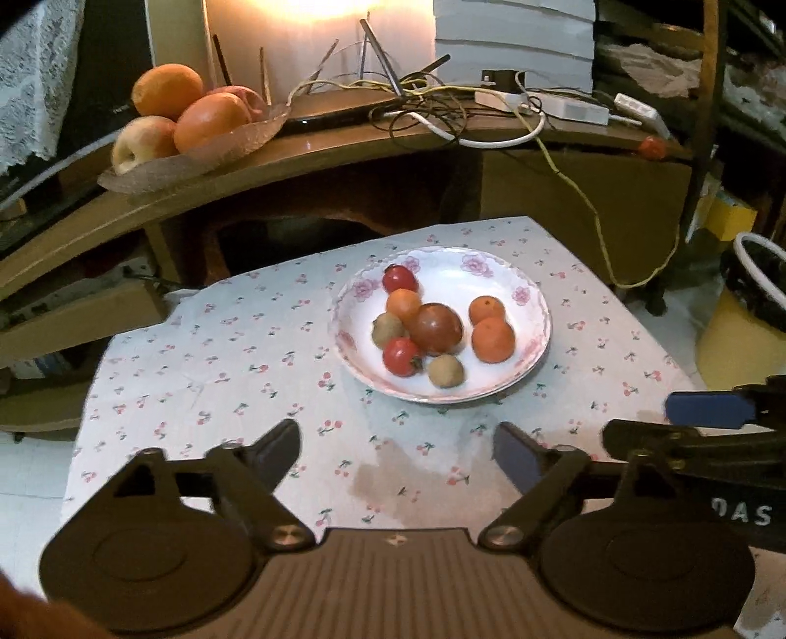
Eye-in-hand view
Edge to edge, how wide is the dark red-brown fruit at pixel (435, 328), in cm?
4.0

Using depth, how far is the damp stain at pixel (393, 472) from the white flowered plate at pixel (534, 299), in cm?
18.4

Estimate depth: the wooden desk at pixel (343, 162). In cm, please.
35.3

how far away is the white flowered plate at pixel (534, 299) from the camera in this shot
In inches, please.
11.7

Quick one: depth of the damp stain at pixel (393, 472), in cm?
23.7

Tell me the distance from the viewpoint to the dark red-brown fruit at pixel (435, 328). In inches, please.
10.6

